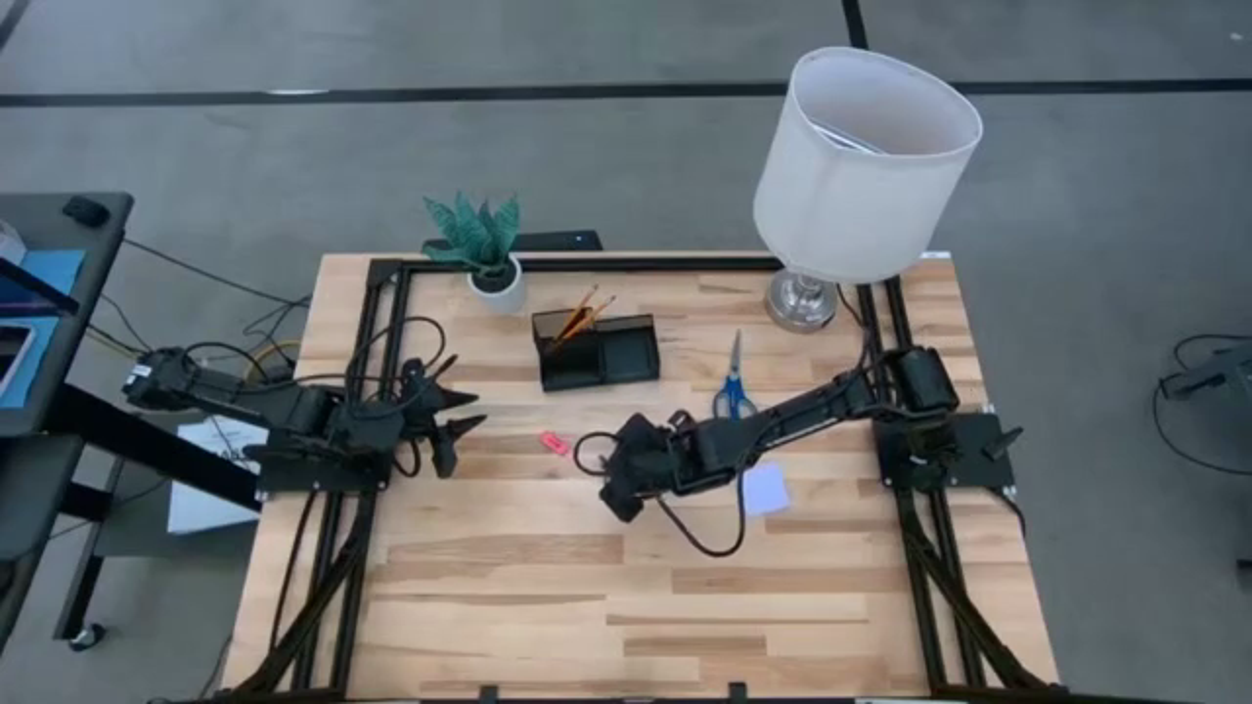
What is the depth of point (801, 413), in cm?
70.6
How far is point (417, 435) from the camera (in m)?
0.90
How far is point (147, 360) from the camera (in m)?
0.87
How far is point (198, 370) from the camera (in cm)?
82.4
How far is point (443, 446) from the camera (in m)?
0.88
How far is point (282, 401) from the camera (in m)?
0.82
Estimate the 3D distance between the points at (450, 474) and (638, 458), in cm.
30.2
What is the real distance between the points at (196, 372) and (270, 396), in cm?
10.3
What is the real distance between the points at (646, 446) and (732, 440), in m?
0.17
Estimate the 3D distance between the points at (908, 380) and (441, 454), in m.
0.61
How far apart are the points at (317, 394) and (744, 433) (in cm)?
55.9
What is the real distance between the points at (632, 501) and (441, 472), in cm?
27.4
